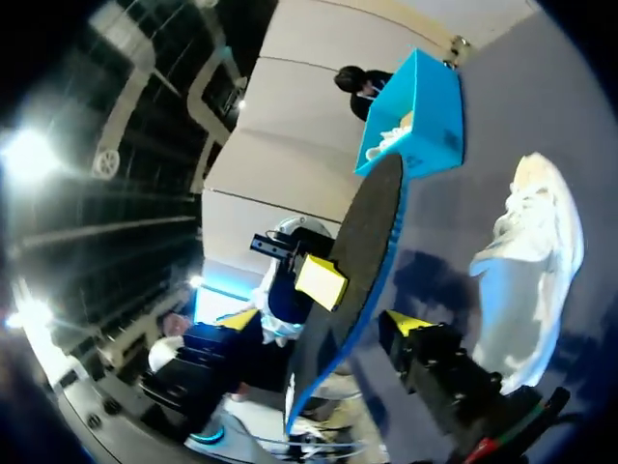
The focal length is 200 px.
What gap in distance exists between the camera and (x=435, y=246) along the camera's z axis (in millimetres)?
391

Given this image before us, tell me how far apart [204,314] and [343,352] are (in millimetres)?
2107

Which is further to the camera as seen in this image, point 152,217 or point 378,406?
point 152,217

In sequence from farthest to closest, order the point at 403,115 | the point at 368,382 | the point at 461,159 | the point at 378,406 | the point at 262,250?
the point at 403,115 → the point at 368,382 → the point at 378,406 → the point at 461,159 → the point at 262,250

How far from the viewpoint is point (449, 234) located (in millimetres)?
354

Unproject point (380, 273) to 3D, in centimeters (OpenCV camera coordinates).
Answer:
(2.7, 1.6, 8.8)

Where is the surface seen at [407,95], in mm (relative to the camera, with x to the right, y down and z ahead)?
(280, -465, 501)

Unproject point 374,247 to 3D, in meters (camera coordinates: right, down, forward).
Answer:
(0.027, 0.005, 0.103)

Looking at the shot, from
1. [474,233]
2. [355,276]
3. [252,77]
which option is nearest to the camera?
[355,276]

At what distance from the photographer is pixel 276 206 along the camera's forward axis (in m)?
1.57

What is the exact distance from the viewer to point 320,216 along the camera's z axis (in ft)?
5.35

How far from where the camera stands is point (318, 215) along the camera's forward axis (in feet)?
5.36

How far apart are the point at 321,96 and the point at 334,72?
285mm

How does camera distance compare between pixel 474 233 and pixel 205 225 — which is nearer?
pixel 474 233

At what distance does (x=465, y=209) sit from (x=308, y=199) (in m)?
1.40

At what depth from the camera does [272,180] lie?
1614mm

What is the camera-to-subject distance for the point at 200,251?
5.40m

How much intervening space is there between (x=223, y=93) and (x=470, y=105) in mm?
5929

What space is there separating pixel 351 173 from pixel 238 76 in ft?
17.11

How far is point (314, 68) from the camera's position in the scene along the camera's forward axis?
4.640 ft

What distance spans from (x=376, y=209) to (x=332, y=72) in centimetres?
201.7

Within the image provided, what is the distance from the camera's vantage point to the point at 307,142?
70.35 inches

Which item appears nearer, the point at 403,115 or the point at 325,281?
the point at 325,281
